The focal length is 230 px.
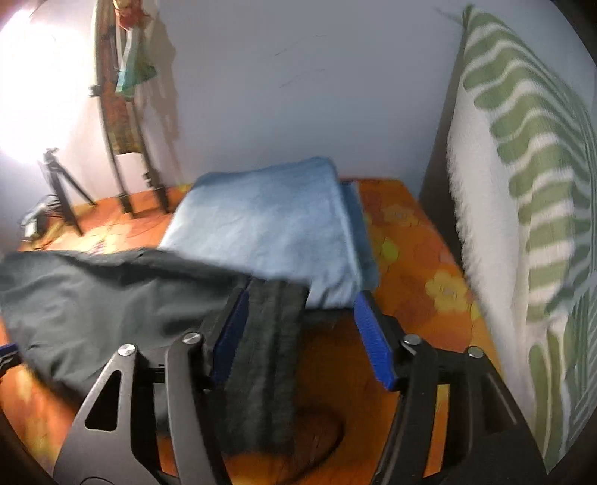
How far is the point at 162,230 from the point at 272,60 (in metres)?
0.318

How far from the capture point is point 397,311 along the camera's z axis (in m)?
0.228

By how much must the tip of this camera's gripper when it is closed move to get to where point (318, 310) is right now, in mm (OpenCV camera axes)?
(16, 28, 64)

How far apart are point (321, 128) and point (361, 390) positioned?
0.377 m

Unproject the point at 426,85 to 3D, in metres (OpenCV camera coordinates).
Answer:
(0.228, -0.270, 0.293)

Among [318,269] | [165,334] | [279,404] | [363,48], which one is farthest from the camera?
[363,48]

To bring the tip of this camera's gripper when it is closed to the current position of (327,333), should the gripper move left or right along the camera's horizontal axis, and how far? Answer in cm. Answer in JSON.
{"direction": "right", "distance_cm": 2.7}

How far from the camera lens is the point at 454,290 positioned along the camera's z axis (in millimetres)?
242

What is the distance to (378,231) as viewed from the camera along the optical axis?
323 mm

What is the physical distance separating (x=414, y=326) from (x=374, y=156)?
31.5 cm

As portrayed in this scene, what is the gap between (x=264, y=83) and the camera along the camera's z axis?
29.7 cm

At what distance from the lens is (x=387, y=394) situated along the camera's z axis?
162 millimetres

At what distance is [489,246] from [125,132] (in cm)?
61.4

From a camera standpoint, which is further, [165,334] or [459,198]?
[459,198]

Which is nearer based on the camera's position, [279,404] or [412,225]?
[279,404]

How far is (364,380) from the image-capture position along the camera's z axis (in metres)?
0.175

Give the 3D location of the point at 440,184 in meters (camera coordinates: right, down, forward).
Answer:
(0.283, -0.105, 0.385)

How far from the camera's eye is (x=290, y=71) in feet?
0.936

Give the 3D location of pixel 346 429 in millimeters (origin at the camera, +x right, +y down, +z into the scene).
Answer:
(41, 165, 141)

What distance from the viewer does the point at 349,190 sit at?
310 millimetres

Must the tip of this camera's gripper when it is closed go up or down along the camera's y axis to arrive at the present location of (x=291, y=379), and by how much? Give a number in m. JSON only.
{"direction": "down", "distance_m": 0.056}

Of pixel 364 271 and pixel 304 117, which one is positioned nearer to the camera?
pixel 364 271

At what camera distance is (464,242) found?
28.1 cm

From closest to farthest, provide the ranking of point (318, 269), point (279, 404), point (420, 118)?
point (279, 404) < point (318, 269) < point (420, 118)

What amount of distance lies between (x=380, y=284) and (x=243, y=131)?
319mm

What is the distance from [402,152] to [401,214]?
13.8cm

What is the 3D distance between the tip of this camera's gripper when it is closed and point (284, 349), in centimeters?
4.2
